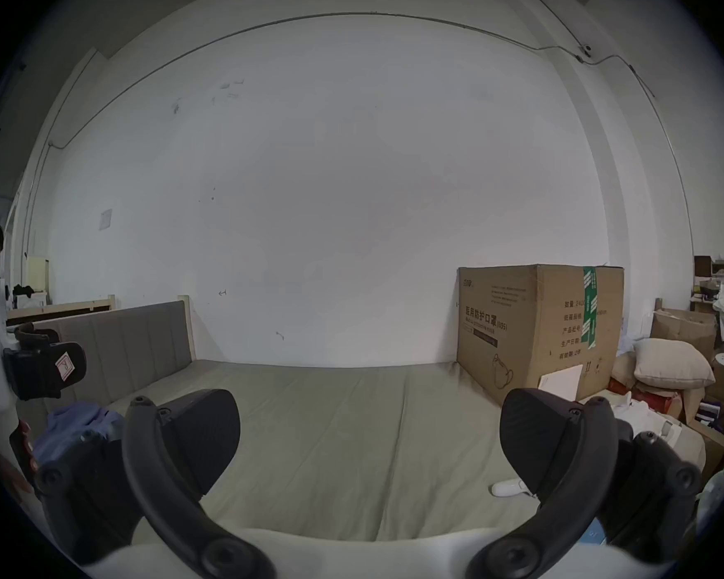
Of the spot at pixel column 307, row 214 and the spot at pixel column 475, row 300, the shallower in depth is the spot at pixel column 475, row 300.
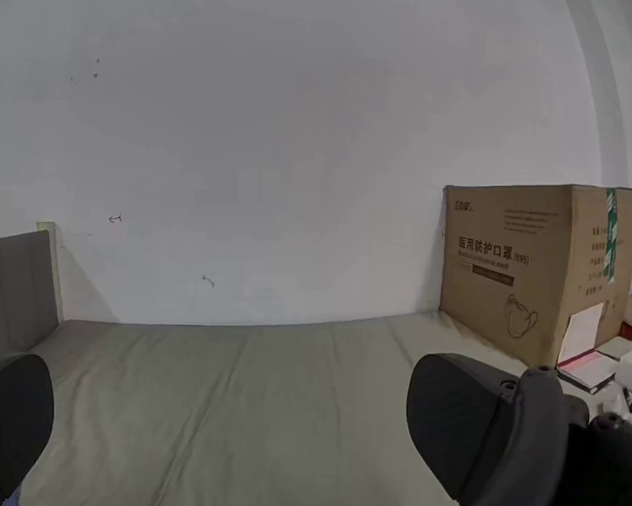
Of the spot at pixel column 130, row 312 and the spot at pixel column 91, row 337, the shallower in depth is the spot at pixel column 91, row 337.
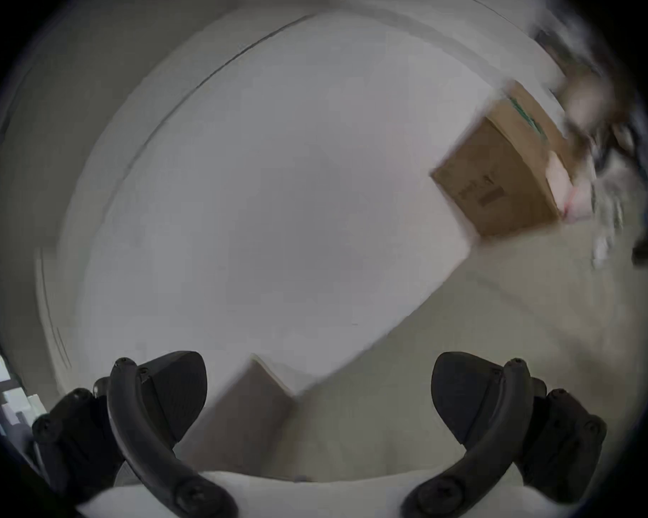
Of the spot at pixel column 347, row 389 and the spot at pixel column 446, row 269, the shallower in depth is the spot at pixel column 347, row 389.
